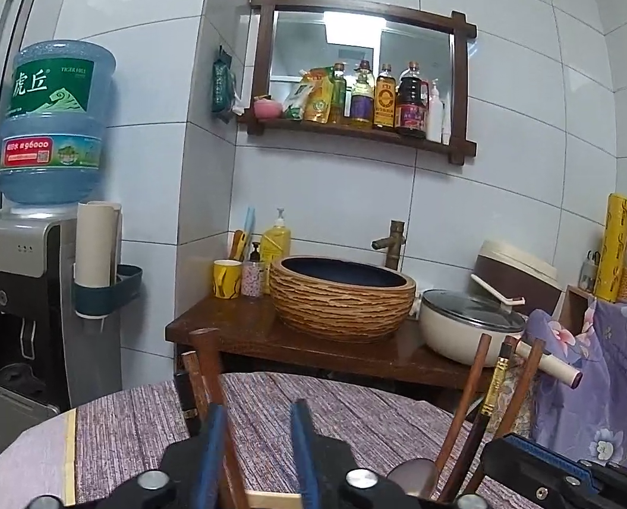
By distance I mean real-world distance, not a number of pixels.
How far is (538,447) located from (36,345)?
0.835 m

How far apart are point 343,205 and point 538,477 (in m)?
1.095

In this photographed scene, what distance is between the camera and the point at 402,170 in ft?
3.764

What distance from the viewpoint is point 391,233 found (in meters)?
1.085

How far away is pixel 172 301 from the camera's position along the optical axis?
0.837 m

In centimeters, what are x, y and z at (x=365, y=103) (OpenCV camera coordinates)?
(16.8, -46.5, 104.3)

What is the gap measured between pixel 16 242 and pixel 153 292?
0.372 metres

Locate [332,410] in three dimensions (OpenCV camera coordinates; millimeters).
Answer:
(35, 240, 530)

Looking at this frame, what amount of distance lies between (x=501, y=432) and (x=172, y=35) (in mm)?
969

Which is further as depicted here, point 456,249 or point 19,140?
point 456,249

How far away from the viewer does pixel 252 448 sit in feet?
1.340

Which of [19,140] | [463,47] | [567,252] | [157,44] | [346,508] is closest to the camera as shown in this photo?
[346,508]

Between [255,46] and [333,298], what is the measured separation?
90.5cm

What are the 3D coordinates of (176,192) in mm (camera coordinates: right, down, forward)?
(-312, -153, 800)

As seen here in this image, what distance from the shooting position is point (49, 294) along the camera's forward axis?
1.847 ft

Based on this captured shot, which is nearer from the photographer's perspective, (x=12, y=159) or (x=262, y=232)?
(x=12, y=159)

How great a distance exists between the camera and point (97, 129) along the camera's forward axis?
68.2cm

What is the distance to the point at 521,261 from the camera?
37.13 inches

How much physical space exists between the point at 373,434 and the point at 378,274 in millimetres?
606

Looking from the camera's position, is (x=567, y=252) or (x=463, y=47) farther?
(x=567, y=252)

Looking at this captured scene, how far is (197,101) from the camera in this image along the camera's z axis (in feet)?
2.658

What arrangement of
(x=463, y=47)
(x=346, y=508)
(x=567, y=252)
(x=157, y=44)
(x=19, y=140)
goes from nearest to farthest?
1. (x=346, y=508)
2. (x=19, y=140)
3. (x=157, y=44)
4. (x=463, y=47)
5. (x=567, y=252)

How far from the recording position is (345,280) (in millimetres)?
1065
